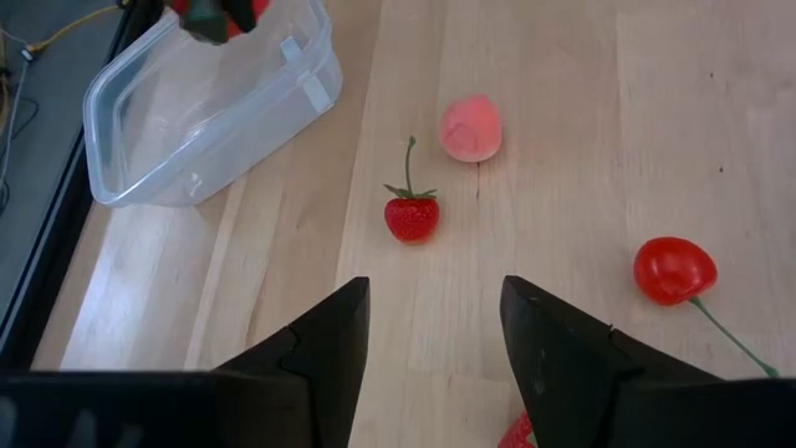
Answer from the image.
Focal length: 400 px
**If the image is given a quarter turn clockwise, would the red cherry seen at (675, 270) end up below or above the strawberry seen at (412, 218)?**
below

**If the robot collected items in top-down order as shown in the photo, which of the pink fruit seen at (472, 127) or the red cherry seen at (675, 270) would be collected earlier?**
the pink fruit

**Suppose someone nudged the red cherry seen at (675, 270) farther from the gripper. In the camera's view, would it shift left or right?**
right

